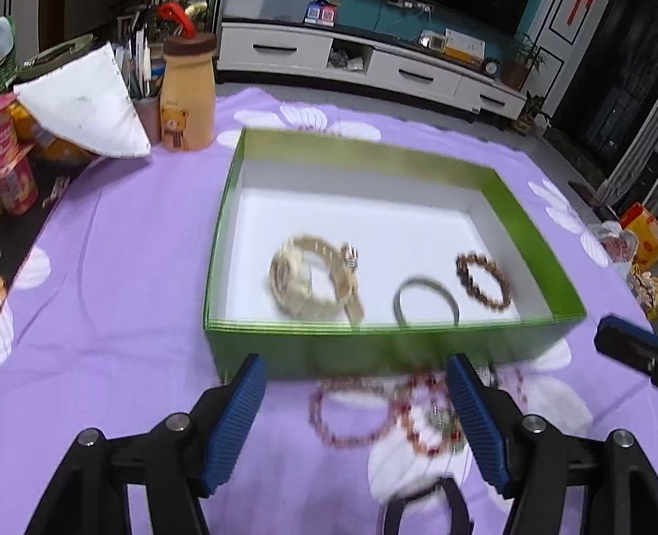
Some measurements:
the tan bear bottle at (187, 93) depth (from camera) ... 30.9 cm
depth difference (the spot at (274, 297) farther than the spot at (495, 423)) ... 17.9 cm
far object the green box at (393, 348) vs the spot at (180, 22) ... the spot at (180, 22)
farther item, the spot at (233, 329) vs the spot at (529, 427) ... the spot at (233, 329)
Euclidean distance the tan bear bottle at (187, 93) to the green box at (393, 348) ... 33.6 cm
